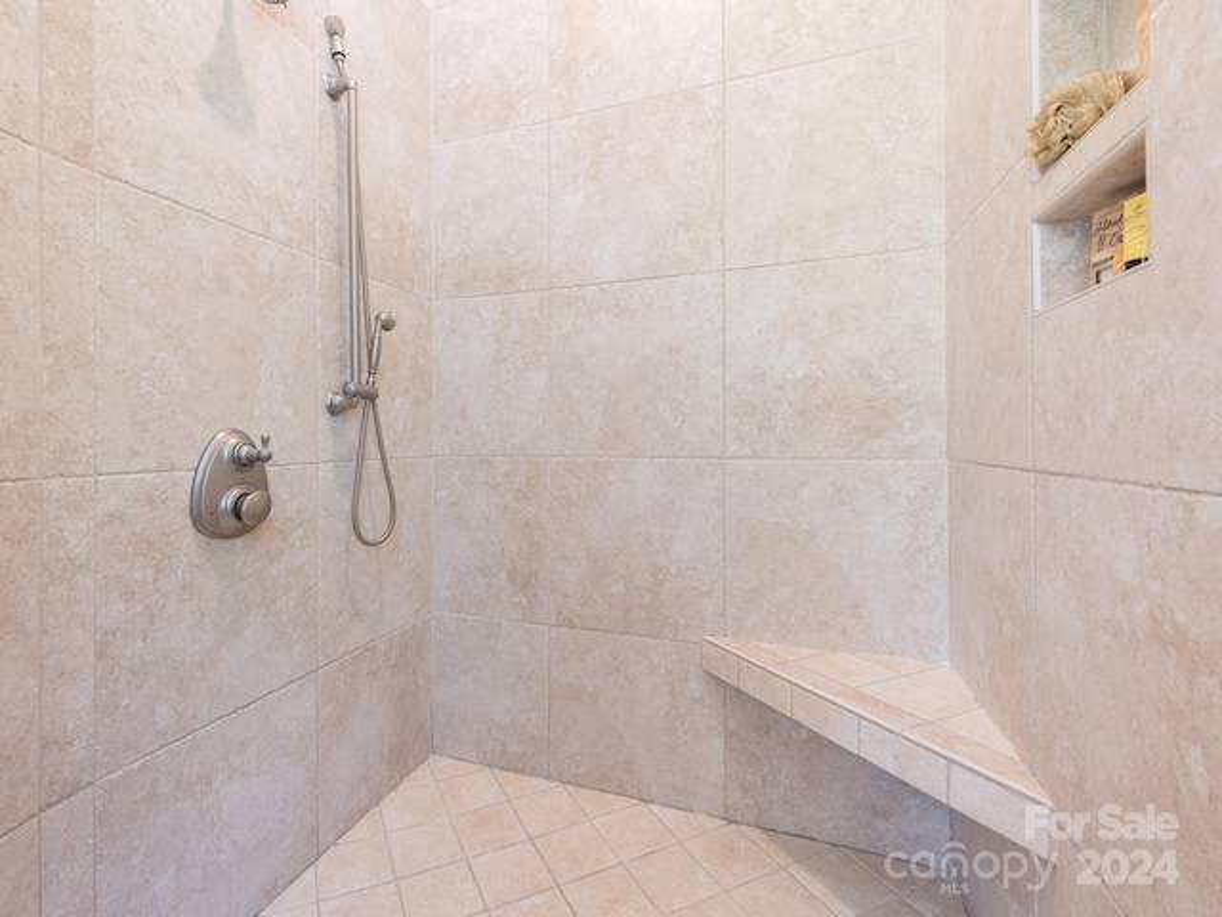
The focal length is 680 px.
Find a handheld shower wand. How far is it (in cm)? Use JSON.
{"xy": [358, 306], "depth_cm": 147.5}
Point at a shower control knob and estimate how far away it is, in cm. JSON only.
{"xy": [231, 486], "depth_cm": 120.4}
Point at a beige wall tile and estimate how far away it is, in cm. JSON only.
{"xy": [67, 635], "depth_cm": 99.5}
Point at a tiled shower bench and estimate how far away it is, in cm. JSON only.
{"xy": [898, 725], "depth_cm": 115.3}
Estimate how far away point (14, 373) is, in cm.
93.3
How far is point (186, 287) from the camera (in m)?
1.153
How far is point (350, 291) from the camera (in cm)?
147.7
